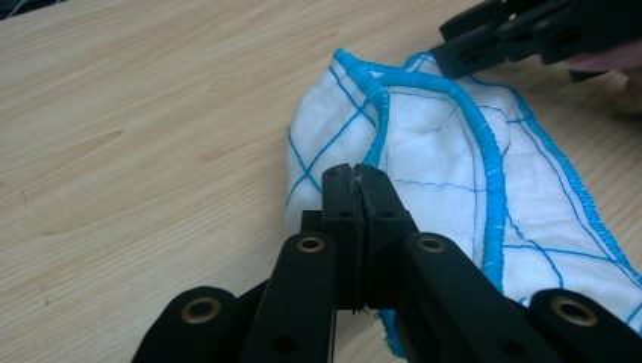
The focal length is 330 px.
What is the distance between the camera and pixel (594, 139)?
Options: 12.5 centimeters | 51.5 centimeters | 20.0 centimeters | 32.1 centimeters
20.0 centimeters

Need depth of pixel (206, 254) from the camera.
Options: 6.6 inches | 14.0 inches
6.6 inches

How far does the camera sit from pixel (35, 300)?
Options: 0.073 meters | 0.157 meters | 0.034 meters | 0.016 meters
0.157 meters

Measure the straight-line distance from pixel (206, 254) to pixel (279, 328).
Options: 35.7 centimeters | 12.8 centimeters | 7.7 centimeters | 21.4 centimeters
12.8 centimeters

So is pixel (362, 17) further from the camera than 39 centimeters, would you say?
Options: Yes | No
No

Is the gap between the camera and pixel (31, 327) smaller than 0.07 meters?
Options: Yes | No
No

